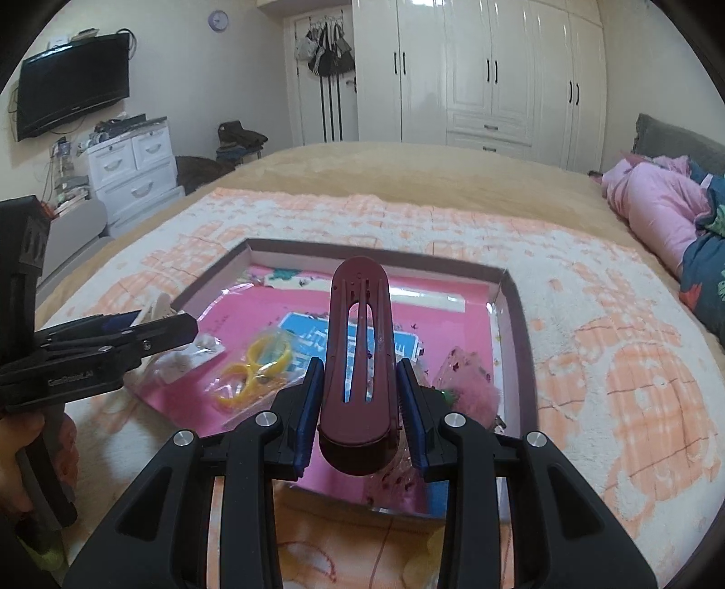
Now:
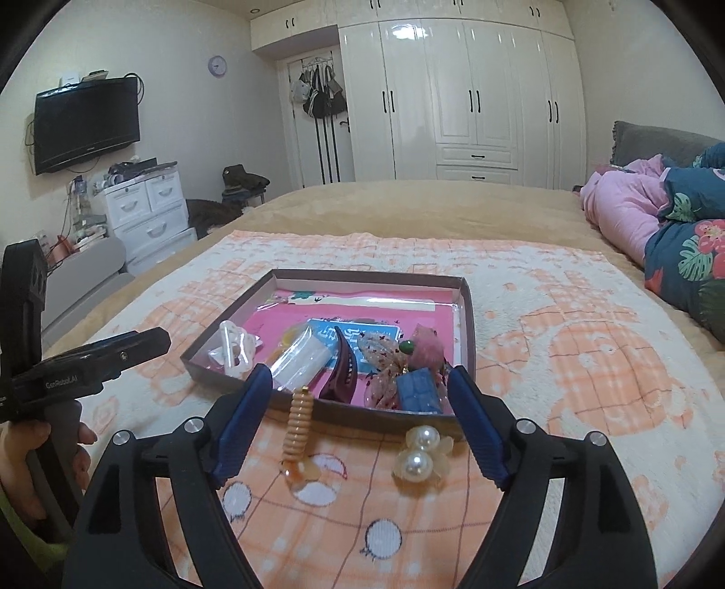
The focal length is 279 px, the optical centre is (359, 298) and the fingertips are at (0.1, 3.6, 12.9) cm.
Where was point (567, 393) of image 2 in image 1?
[624, 449]
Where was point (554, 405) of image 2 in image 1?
[612, 467]
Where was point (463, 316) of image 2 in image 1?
[507, 324]
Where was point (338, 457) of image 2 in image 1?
[323, 549]
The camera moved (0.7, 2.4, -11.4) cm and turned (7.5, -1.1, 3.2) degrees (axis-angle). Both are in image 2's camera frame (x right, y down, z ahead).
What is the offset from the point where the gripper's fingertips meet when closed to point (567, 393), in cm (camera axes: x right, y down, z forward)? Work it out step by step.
In image 1: (624, 449)
Lens distortion: too large to triangulate
Depth ~ 20.9 cm
Right of the camera ~ 20.7 cm
Down from the camera ~ 9.6 cm
From the fingertips = (right, down, depth) - fingertips = (20.7, 9.6, 20.9) - (0.1, 3.6, 12.9) = (20.6, 6.0, 8.0) cm
Is that point where the fingertips would close? no
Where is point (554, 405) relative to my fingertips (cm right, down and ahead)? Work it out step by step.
In image 1: (612, 467)
Lens distortion: too large to triangulate
Depth ~ 20.2 cm
Right of the camera ~ 18.5 cm
Down from the camera ~ 10.2 cm
From the fingertips = (right, down, depth) - fingertips = (18.5, 10.2, 20.2) - (0.1, 3.6, 12.9) = (18.4, 6.6, 7.3) cm
Is that point where the fingertips would close? no
